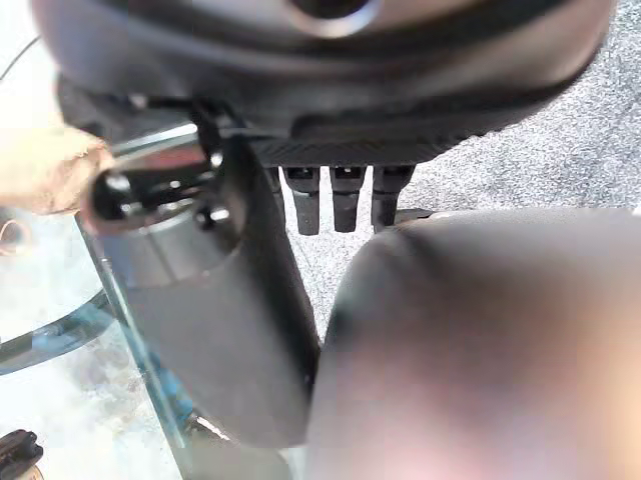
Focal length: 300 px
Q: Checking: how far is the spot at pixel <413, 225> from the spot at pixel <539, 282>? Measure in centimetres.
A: Estimated: 3.8 cm.
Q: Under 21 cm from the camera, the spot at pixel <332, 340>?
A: yep
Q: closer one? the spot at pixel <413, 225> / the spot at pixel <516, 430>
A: I'd say the spot at pixel <516, 430>.
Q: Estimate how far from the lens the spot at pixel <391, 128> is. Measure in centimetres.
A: About 6.0 cm from the camera.
